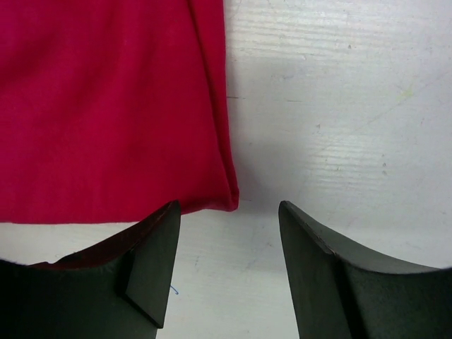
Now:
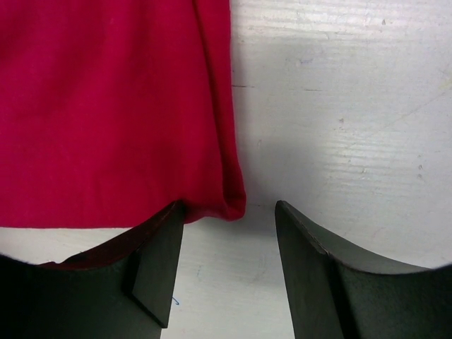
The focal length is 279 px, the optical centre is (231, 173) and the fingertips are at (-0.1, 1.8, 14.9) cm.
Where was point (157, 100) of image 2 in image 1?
[162, 109]
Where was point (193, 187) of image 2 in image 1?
[194, 184]
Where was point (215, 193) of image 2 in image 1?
[215, 188]
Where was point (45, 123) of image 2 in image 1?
[61, 130]
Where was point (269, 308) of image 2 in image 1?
[260, 294]
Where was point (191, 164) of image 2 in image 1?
[191, 164]
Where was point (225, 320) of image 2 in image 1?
[221, 307]
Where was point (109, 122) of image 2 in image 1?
[120, 128]
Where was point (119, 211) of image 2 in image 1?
[126, 207]
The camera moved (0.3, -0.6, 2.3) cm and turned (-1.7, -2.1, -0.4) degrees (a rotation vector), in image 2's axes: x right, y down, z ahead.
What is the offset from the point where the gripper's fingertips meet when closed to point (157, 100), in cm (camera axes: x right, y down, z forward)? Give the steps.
In image 1: (162, 109)
Lens distortion: small
With the camera's turn undone = (162, 109) rotated by (1.7, 2.1, 0.4) degrees = (173, 100)
Disparity in x = 173 - 157 = 16 px
Pixels from centre = 173 - 231 = -58 px
Depth = (focal length * move right - pixels from centre * move ahead) / disparity = (279 * 0.3 - (-58) * 2.3) / 16 = (83.7 - (-133.4)) / 16 = 217.1 / 16 = 13.6 cm
Right of the camera = (x - centre x) * depth / focal length = (157 - 231) * 13.6 / 279 = -3.6 cm
Down from the camera = (y - centre y) * depth / focal length = (100 - 173) * 13.6 / 279 = -3.6 cm
Offset = (right, down, depth) - fingertips = (-3.6, -3.6, 13.6) - (-0.1, 1.8, 14.9) = (-3.5, -5.4, -1.3) cm
Is that point where the fingertips would close? no
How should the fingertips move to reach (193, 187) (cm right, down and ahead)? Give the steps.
In image 1: (194, 184)
Lens distortion: small
With the camera's turn undone = (194, 184) rotated by (1.7, 2.1, 0.4) degrees = (204, 175)
Disparity in y = 175 - 187 = -12 px
Pixels from centre = 175 - 173 = 2 px
Depth = (focal length * move down - pixels from centre * move ahead) / disparity = (279 * (-0.6) - 2 * 2.3) / (-12) = (-167.4 - 4.6) / (-12) = -172 / (-12) = 14.3 cm
Right of the camera = (x - centre x) * depth / focal length = (193 - 231) * 14.3 / 279 = -1.9 cm
Down from the camera = (y - centre y) * depth / focal length = (187 - 173) * 14.3 / 279 = 0.7 cm
Offset = (right, down, depth) - fingertips = (-1.9, 0.7, 14.3) - (-0.1, 1.8, 14.9) = (-1.8, -1.1, -0.6) cm
Is that point where the fingertips would close? maybe
